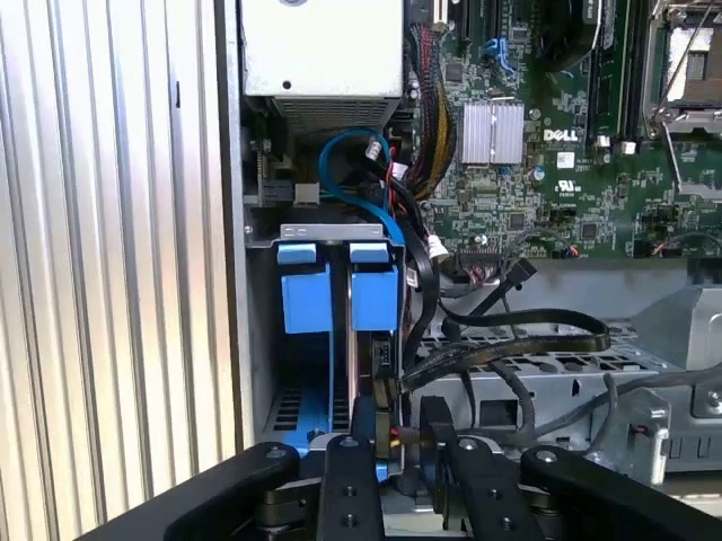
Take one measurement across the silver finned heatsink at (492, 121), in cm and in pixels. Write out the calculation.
Actual size ≈ 4.5 cm
Edges: (492, 99), (492, 163)
Apparent size = 163 − 99 = 64 px
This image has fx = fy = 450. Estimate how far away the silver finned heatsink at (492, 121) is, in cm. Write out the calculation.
Depth = focal length × actual size ÷ apparent size = 450 × 4.5 ÷ 64 = 31.6 cm
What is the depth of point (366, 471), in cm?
9.6
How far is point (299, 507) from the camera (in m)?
0.10
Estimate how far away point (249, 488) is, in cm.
9.5
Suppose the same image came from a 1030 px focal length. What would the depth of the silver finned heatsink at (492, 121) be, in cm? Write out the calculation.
Depth = focal length × actual size ÷ apparent size = 1030 × 4.5 ÷ 64 = 72.4 cm
